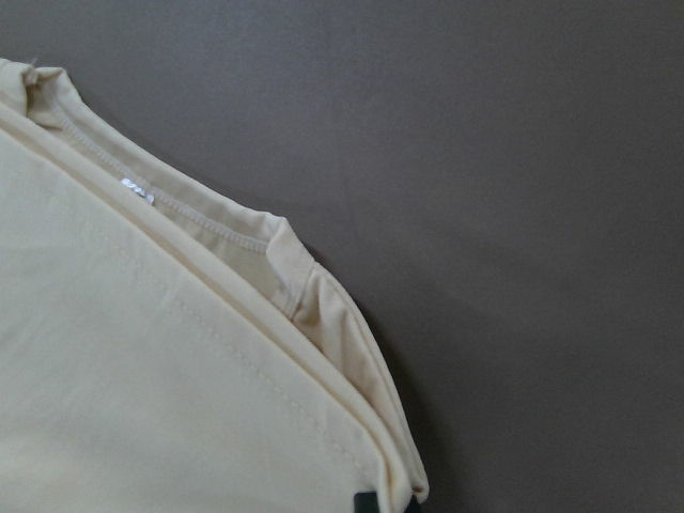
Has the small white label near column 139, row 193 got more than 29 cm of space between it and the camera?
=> No
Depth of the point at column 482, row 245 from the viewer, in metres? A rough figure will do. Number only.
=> 0.19
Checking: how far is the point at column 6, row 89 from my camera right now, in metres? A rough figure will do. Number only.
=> 0.24
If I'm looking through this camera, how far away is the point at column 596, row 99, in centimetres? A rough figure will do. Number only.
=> 18
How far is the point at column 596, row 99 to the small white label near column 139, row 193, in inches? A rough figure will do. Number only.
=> 8
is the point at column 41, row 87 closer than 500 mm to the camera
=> Yes
